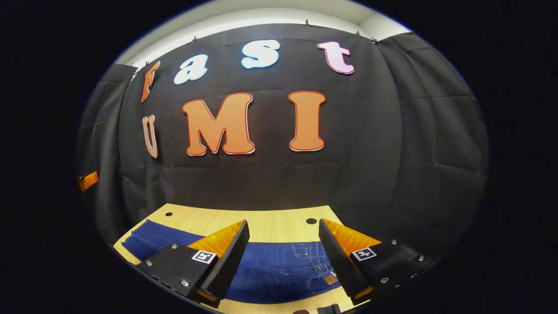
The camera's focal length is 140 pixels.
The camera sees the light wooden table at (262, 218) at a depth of 63 centimetres.
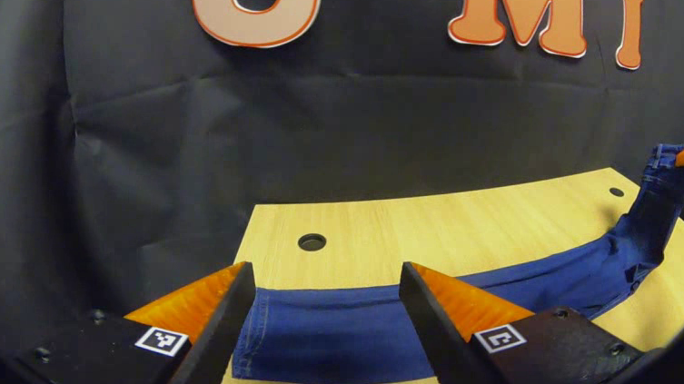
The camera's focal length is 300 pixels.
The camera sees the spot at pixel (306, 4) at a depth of 38 centimetres.
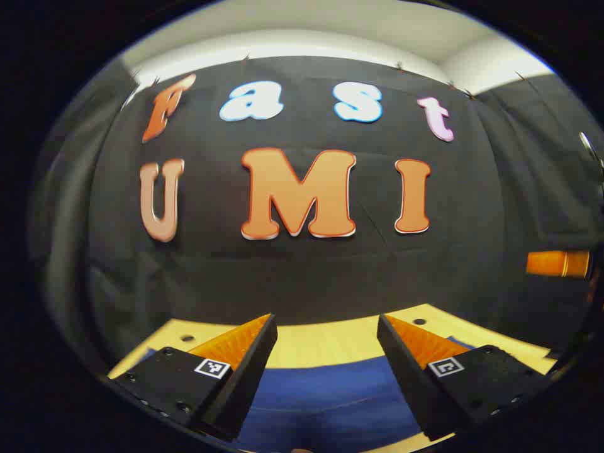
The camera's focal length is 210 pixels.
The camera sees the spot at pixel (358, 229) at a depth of 58 centimetres.
